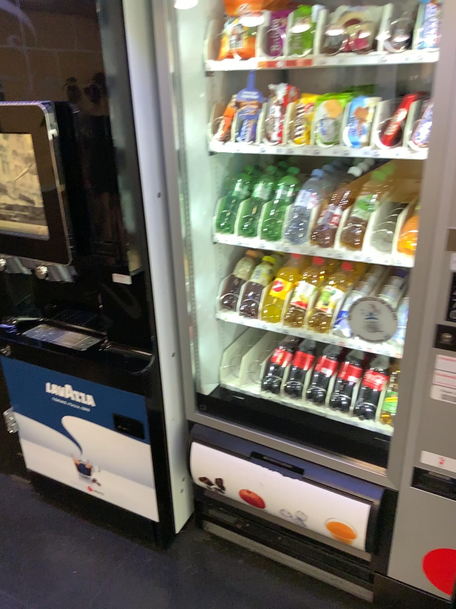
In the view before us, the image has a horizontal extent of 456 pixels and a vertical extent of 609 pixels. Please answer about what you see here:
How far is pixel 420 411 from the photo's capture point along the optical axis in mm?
1263

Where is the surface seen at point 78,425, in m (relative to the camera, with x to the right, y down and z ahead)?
(-0.52, 0.45, 1.77)

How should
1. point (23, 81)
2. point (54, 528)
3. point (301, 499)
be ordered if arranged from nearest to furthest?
point (23, 81) → point (301, 499) → point (54, 528)

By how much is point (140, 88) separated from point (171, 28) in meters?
0.16

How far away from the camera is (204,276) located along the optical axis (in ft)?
5.35

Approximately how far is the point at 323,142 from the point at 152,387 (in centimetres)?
86

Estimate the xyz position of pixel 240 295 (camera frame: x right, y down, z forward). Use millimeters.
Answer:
(42, -9, 1666)

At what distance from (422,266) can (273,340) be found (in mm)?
872

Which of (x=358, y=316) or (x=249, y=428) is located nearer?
(x=358, y=316)

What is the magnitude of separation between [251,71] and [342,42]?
427mm

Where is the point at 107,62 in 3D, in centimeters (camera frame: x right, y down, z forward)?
(-30, -59, 127)

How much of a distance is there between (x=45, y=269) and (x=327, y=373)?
3.17 feet

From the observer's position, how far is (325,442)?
4.88ft

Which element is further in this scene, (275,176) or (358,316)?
(275,176)

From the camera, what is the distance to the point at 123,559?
179cm

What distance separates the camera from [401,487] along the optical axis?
138 cm

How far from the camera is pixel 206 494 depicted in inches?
69.5

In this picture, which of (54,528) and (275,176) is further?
(54,528)

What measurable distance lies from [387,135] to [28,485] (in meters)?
1.93

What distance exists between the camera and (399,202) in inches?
65.4

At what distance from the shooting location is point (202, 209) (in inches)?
60.8

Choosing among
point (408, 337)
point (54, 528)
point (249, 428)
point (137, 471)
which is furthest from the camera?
point (54, 528)

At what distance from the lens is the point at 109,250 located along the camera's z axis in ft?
4.56
